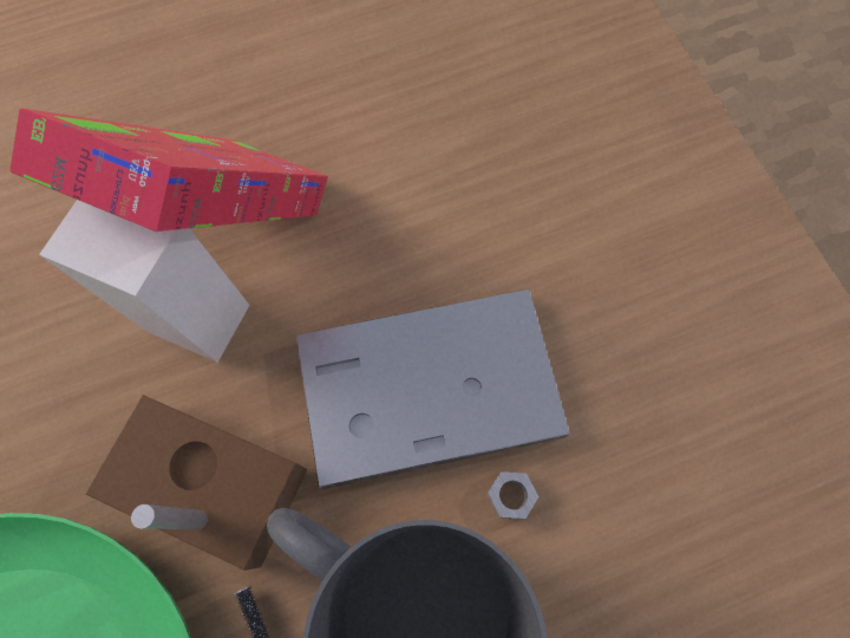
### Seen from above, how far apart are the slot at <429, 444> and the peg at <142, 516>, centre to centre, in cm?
10 centimeters.

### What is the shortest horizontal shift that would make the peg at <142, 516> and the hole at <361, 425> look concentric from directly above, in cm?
8 centimeters.

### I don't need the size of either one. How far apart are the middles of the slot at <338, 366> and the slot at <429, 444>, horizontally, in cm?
6 centimeters.

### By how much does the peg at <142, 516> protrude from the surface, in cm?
5 centimeters.

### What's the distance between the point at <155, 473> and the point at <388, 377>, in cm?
11 centimeters.

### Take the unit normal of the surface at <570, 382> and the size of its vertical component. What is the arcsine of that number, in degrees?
90 degrees.

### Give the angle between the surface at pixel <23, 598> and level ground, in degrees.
0 degrees.

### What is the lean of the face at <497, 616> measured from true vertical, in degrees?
90 degrees.

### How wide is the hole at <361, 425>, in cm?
1 centimeter.

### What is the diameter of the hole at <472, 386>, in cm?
1 centimeter.

